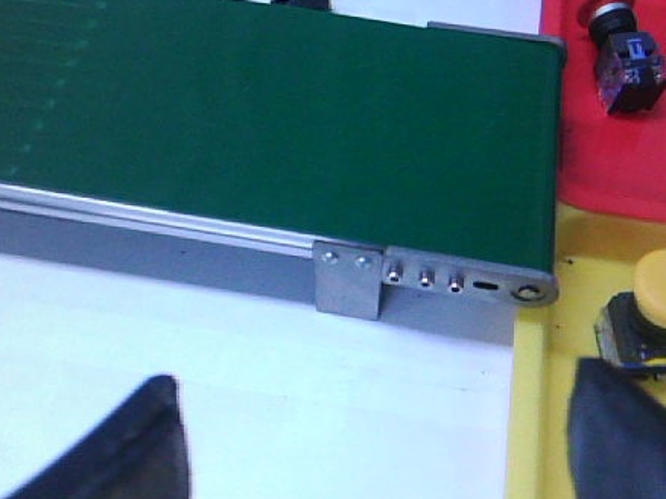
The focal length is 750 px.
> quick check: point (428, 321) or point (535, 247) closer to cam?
point (535, 247)
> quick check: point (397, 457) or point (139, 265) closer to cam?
point (397, 457)
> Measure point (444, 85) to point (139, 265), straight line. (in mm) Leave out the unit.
193
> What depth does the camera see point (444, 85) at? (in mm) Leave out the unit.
392
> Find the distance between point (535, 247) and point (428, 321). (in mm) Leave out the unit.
83
